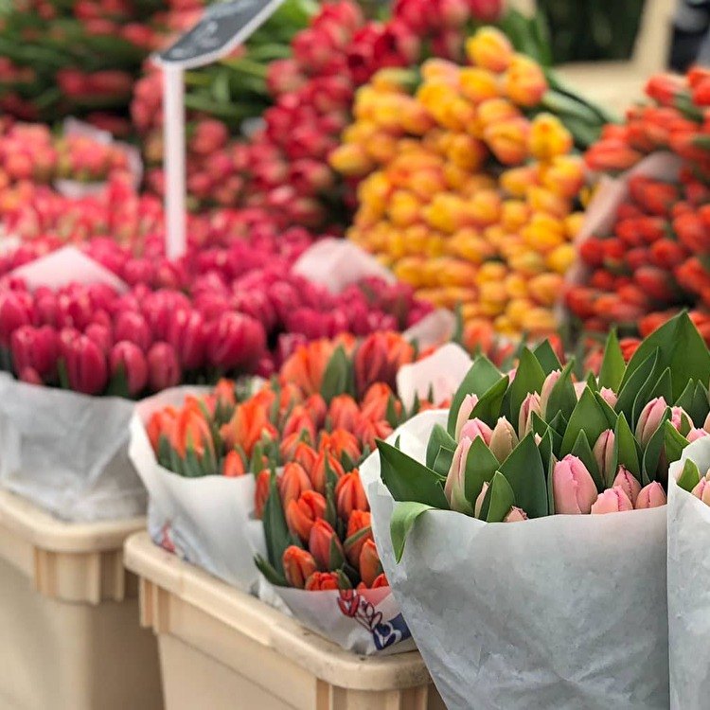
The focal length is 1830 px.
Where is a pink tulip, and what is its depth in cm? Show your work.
Location: (458, 478)
Edges: (455, 509), (462, 437)
Apparent span = √((462 − 455)² + (509 − 437)²) = 72 px
Physical span ≈ 6.6 cm
Distance = focal length × physical span ÷ apparent span = 1830 × 6.6 ÷ 72 = 167.8 cm
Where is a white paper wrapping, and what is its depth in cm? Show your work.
Location: (199, 506)
Edges: (136, 408), (252, 586)
Apparent span = √((252 − 136)² + (586 − 408)²) = 212 px
Physical span ≈ 24.4 cm
Distance = focal length × physical span ÷ apparent span = 1830 × 24.4 ÷ 212 = 210.6 cm
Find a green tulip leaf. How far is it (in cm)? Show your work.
Location: (527, 477)
Edges: (520, 442), (535, 517)
Apparent span = √((535 − 520)² + (517 − 442)²) = 76 px
Physical span ≈ 6.9 cm
Distance = focal length × physical span ÷ apparent span = 1830 × 6.9 ÷ 76 = 166.1 cm
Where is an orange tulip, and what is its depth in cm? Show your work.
Location: (305, 513)
Edges: (293, 534), (315, 491)
Apparent span = √((315 − 293)² + (534 − 491)²) = 48 px
Physical span ≈ 5.1 cm
Distance = focal length × physical span ÷ apparent span = 1830 × 5.1 ÷ 48 = 194.4 cm
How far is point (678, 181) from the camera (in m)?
2.637
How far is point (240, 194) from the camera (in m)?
3.706
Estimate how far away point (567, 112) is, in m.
2.995
